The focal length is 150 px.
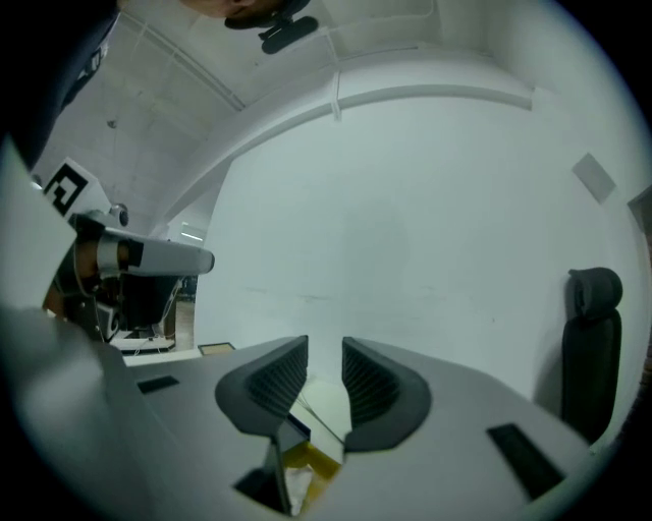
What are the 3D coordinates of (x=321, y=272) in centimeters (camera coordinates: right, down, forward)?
(-2.1, 3.9, 52.5)

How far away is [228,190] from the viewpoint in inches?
37.62

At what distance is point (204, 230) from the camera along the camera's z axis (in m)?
3.317

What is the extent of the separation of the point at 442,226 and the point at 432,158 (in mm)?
283

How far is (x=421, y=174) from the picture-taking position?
45.0cm

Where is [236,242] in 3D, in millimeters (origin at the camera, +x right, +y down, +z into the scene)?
(-492, -99, 760)

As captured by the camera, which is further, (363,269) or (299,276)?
(299,276)

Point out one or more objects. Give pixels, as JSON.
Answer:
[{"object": "box", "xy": [318, 464]}]

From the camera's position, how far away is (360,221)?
1.663 feet

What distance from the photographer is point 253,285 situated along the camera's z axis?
642mm

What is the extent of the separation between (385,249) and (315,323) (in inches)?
13.02

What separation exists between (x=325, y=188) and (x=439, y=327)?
626mm

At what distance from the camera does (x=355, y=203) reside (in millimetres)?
528

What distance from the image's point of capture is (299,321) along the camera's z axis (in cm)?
51.9

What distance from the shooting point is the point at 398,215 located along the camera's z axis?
1.503ft

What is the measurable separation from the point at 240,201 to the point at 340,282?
79.7 cm

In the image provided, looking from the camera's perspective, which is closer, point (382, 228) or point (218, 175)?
point (382, 228)
